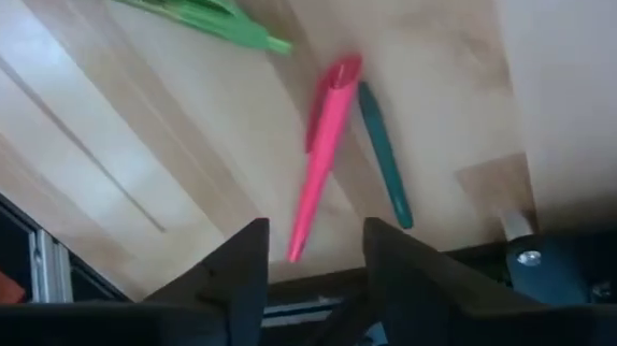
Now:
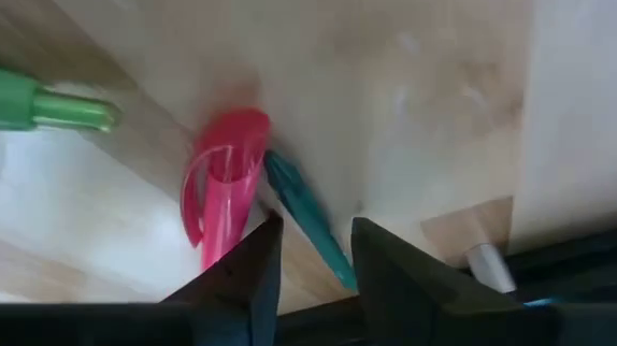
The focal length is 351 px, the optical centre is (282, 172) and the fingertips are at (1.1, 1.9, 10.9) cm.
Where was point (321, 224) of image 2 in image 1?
[386, 142]
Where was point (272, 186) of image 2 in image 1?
[359, 103]
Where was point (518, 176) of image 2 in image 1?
[523, 136]
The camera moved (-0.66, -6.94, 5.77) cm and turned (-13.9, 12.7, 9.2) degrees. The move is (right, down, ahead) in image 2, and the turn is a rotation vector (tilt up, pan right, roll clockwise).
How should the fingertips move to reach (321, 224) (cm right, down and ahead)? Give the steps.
Match in image 1: (386, 142)
Lens distortion: small
With the camera's turn undone = (386, 142) rotated by (13.9, -12.7, -9.2) degrees = (296, 45)
Shift in y = 45 - 224 = -179 px
Pixels from centre = 45 - 172 = -127 px
Depth = (focal length * move down - pixels from centre * move ahead) / shift = (351 * (-6.94) - (-127) * 5.77) / (-179) = (-2435.94 - (-732.79)) / (-179) = -1703.15 / (-179) = 9.5 cm
Right of the camera = (x - centre x) * depth / focal length = (321 - 282) * 9.5 / 351 = 1.1 cm
Down from the camera = (y - centre y) * depth / focal length = (224 - 172) * 9.5 / 351 = 1.4 cm
Offset = (right, down, depth) - fingertips = (1.1, 1.4, 9.5) - (1.1, 1.9, 10.9) = (0.0, -0.5, -1.4) cm
If I closed now, would that point be between the fingertips? yes
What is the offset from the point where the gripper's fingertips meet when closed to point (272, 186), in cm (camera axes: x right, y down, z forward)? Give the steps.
Match in image 1: (359, 103)
Lens distortion: small
With the camera's turn undone = (359, 103) rotated by (13.9, -12.7, -9.2) degrees = (263, 5)
Shift in y = 5 - 186 = -181 px
Pixels from centre = 5 - 172 = -167 px
Depth = (focal length * move down - pixels from centre * move ahead) / shift = (351 * (-6.94) - (-167) * 5.77) / (-181) = (-2435.94 - (-963.59)) / (-181) = -1472.35 / (-181) = 8.1 cm
Right of the camera = (x - centre x) * depth / focal length = (272 - 282) * 8.1 / 351 = -0.2 cm
Down from the camera = (y - centre y) * depth / focal length = (186 - 172) * 8.1 / 351 = 0.3 cm
Offset = (right, down, depth) - fingertips = (-0.2, 0.3, 8.1) - (1.1, 1.9, 10.9) = (-1.3, -1.6, -2.8) cm
If I closed now, would that point be between the fingertips? no
